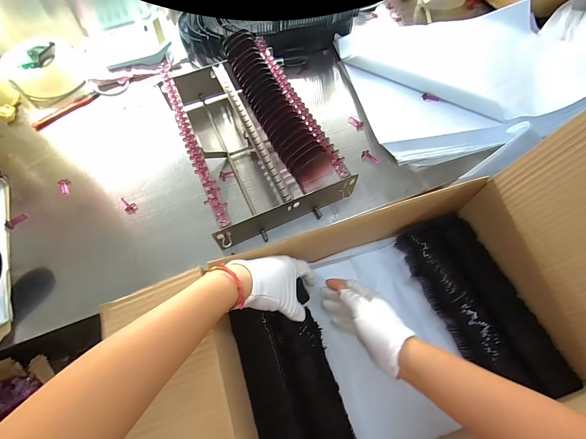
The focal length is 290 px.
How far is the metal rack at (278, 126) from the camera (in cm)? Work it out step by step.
Edges: (239, 31), (227, 249)
True size ≈ 33.7 cm
Size in the image = sqrt((239 - 227)^2 + (249 - 31)^2) = 218 px
Depth = focal length * true size / size in the image = 290 * 33.7 / 218 = 44.8 cm
